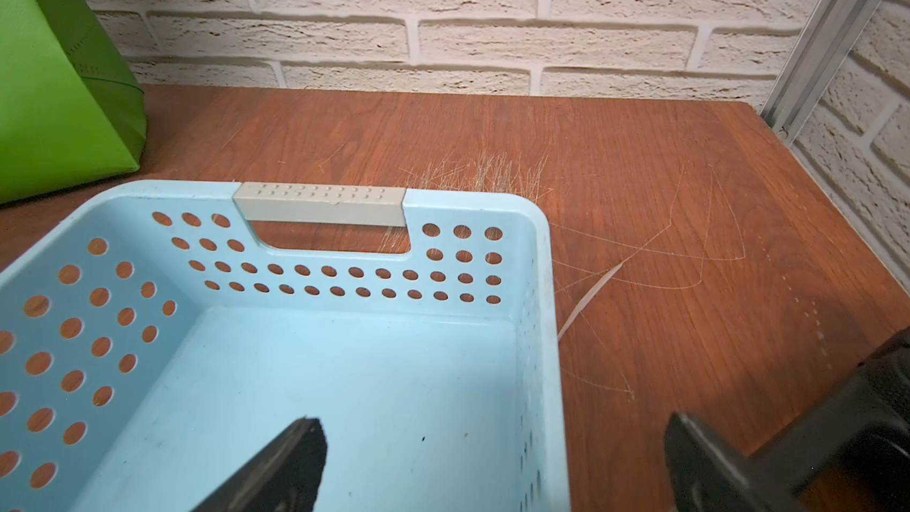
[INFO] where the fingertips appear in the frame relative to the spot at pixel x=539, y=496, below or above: above
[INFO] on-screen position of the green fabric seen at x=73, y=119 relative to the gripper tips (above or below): above
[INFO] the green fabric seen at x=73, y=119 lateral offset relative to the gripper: 316 millimeters to the left
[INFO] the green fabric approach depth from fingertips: 208 millimeters
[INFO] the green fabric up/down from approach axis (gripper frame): 39 millimeters up
